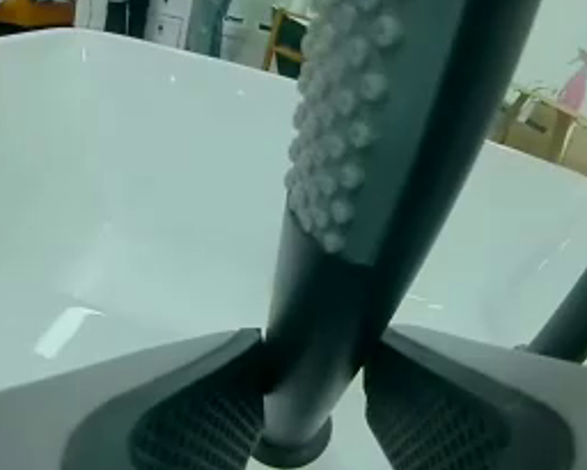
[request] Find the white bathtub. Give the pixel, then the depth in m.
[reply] (5, 191), 0.50 metres
